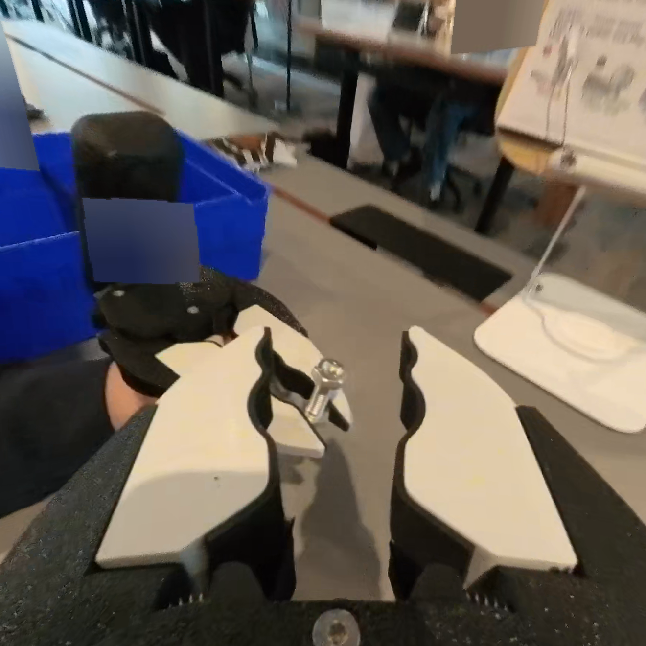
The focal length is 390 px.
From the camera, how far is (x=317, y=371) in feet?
0.55

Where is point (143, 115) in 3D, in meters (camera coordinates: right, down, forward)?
(-0.080, -0.091, 0.193)

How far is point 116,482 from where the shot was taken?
0.233 feet

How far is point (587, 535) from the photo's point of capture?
5.9cm

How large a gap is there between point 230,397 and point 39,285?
0.28 meters

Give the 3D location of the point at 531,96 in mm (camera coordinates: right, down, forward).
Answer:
(178, -187, 352)

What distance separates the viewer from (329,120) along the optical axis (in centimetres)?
366.5

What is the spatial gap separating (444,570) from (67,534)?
0.197 feet

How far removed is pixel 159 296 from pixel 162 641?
7.86 inches

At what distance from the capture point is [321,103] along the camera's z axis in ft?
13.46

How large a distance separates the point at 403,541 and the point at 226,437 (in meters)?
0.04

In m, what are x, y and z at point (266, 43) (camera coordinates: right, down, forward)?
(-0.667, -3.327, 5.264)

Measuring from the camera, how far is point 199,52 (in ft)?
10.72

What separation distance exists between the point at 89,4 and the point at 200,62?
179.3cm

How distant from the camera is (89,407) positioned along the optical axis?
0.759 feet

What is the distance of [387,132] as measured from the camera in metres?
2.37

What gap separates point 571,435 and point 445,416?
306 millimetres

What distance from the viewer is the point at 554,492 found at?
0.07m
